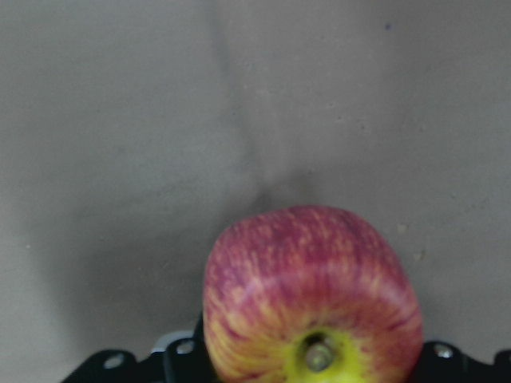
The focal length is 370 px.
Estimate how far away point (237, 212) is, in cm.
15.2
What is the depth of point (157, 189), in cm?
15.1
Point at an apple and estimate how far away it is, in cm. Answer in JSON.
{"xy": [311, 302], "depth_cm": 9.7}
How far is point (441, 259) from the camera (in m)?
0.152
